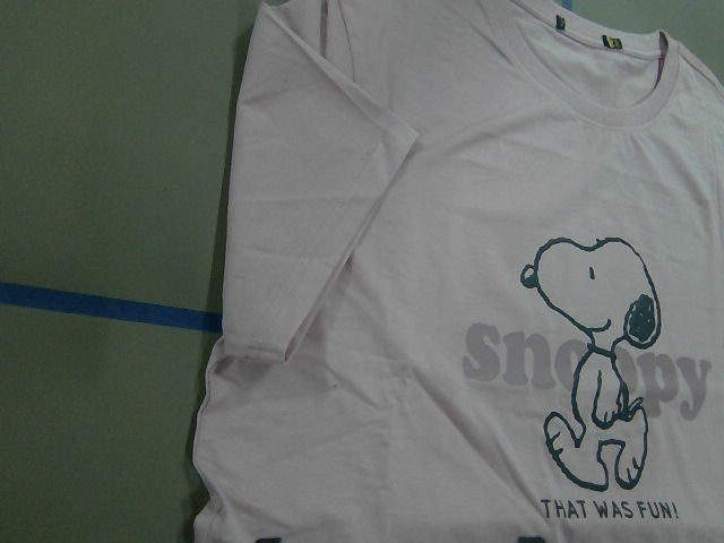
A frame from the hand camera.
What's the range from the camera to the sleeve at pixel (x=328, y=226)?

Roughly 30.4 centimetres from the viewpoint.

What's the distance to the surface at (x=350, y=131) from the camera position?

It's 32.2 centimetres away.

Of the surface at (x=339, y=503) and the surface at (x=546, y=167), is the latter farther from the camera? Reply YES or NO.

YES

Can you tell how far the surface at (x=643, y=494) is from the camera?

About 34.6 centimetres.

